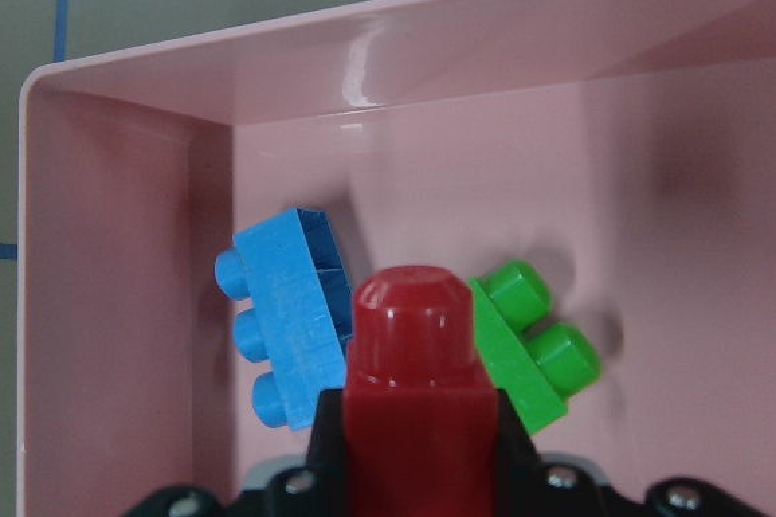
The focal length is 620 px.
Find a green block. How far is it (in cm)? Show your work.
Location: (547, 368)
Opposite edges: (481, 278), (567, 399)
Apparent size = sqrt((567 - 481)**2 + (399 - 278)**2) = 148 px
Actual size ~ 5.8 cm
Distance = focal length * actual size / apparent size = 620 * 5.8 / 148 = 24.3 cm
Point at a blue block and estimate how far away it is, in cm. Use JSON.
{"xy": [281, 262], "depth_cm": 28.5}
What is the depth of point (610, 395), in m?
0.266
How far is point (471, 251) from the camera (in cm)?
29.1
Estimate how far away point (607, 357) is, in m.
0.267
